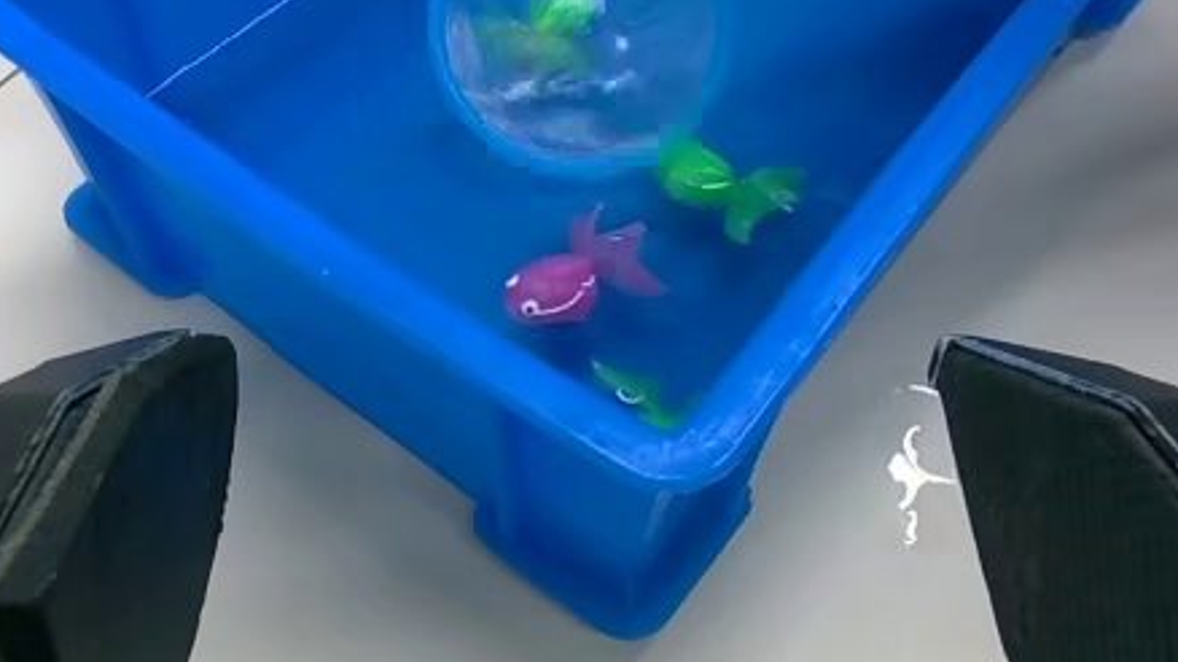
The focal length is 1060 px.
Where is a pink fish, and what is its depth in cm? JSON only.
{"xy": [574, 278], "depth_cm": 23.7}
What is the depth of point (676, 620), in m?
0.22
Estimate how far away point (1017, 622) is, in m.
0.09
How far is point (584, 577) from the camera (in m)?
0.22
